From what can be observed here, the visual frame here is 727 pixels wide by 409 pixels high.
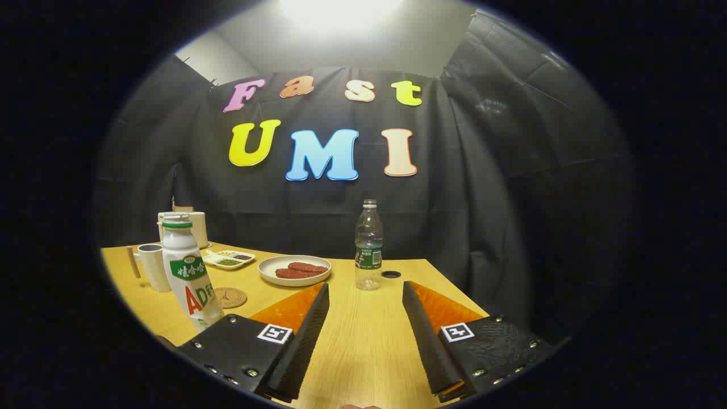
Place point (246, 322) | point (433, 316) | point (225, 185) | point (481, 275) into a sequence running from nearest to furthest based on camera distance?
1. point (246, 322)
2. point (433, 316)
3. point (481, 275)
4. point (225, 185)

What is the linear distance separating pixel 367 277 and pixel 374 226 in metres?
0.124

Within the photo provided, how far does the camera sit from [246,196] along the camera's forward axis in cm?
77.7

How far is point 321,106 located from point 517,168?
1.002 meters

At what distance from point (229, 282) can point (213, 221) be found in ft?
2.313

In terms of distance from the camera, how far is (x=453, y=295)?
1.018 feet

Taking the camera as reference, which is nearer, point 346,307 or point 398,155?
point 346,307

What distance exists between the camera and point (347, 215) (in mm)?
798

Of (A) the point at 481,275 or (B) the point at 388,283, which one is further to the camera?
(A) the point at 481,275

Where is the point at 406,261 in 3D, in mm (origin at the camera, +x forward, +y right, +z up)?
(579, 127, -186)

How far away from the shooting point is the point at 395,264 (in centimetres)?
55.6

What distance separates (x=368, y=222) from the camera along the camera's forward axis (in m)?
0.374

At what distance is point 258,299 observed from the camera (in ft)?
0.906

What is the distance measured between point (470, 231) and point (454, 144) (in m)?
0.475

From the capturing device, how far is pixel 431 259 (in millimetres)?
788

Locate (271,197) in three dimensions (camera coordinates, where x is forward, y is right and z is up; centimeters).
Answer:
(78.3, -45.0, 7.8)

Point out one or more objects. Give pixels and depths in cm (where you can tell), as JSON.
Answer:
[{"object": "white bottle", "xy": [187, 272]}, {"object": "wooden table", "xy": [363, 336], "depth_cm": 20.5}, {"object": "white plate", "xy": [294, 269], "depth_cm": 45.6}, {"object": "clear water bottle", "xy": [369, 245]}, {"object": "small divided dish", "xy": [229, 258], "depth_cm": 44.4}, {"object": "round woven coaster", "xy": [230, 297], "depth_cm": 24.6}]

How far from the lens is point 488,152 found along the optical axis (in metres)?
0.685
